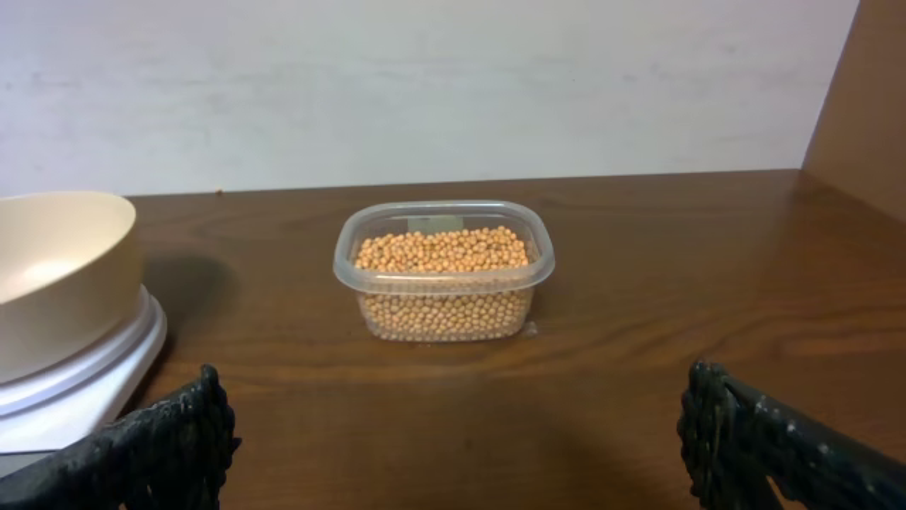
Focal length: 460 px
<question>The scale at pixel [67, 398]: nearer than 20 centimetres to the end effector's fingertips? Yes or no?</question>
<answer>No</answer>
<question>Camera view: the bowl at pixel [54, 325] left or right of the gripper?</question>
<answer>left</answer>
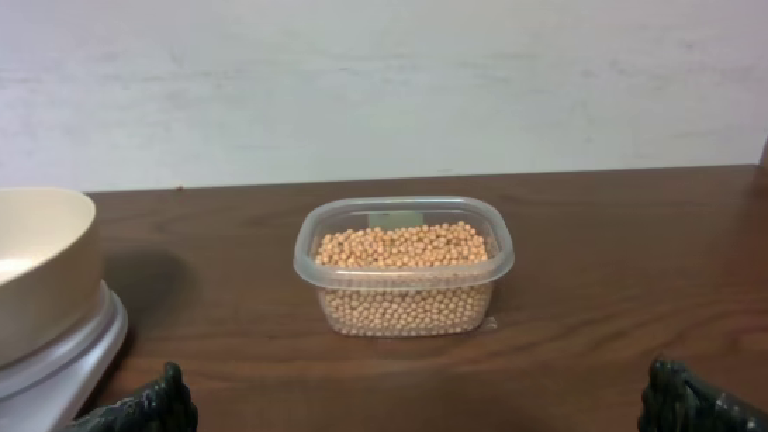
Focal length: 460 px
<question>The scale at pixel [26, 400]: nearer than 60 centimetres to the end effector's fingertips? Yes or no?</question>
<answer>Yes</answer>
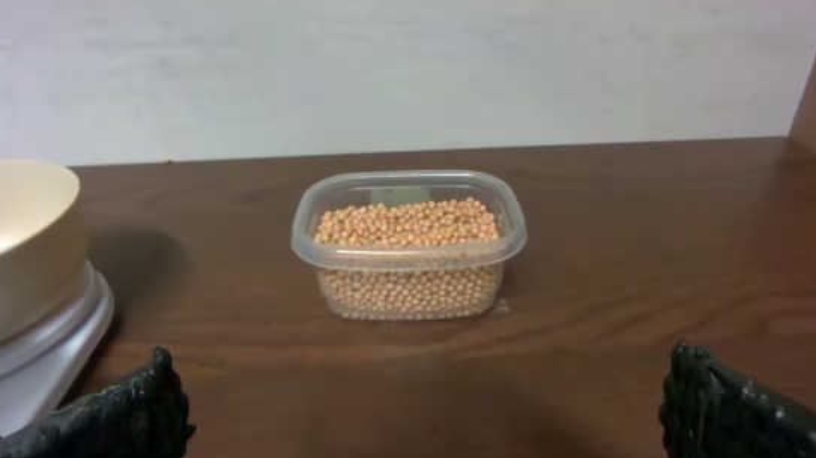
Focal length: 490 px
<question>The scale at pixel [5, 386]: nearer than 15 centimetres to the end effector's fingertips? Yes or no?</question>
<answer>No</answer>
